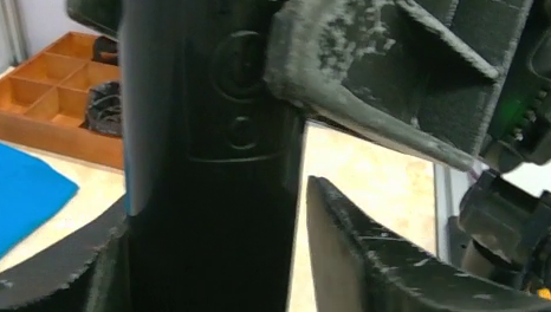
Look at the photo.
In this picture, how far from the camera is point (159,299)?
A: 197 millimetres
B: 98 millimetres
B
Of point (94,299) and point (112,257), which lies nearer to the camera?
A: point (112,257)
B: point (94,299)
B
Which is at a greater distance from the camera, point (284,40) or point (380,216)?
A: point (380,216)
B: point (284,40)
A
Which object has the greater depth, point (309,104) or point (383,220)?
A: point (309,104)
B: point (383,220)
B
